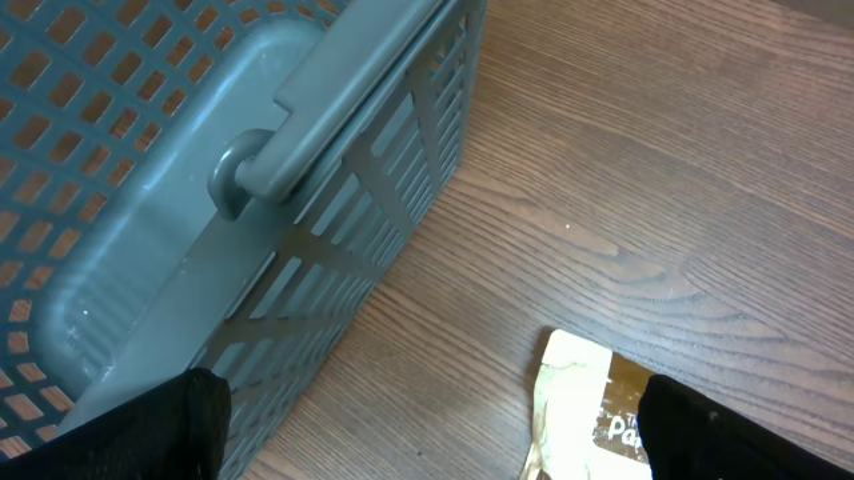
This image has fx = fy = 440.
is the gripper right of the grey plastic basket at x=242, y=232 Yes.
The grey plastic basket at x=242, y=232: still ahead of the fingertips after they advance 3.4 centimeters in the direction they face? No.
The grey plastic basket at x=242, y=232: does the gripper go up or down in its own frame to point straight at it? Up.
